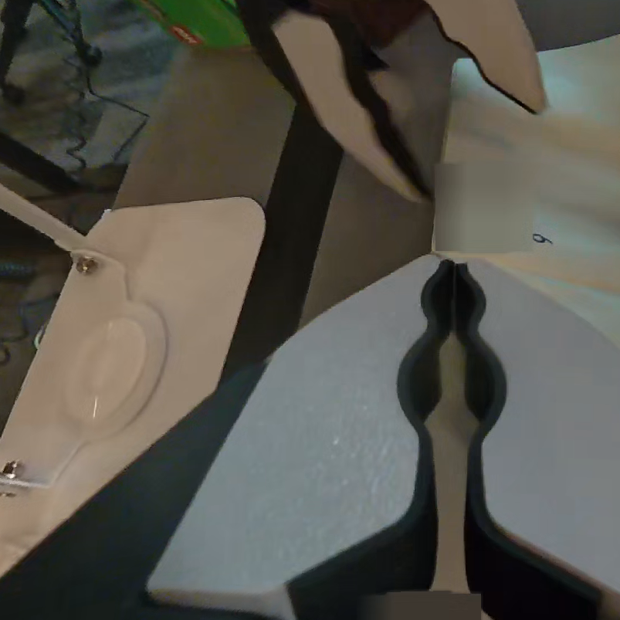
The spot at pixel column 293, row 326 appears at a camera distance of 0.34 m.
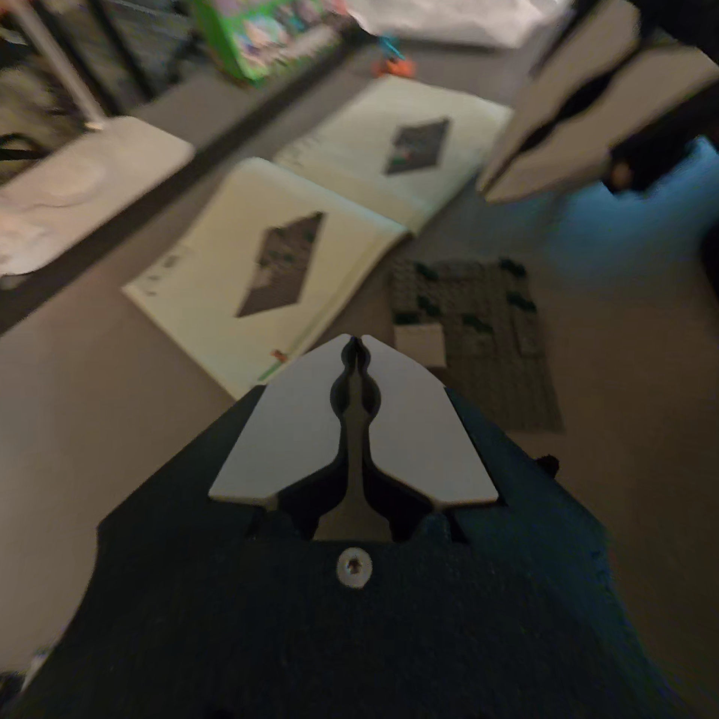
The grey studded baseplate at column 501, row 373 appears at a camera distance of 0.19 m.
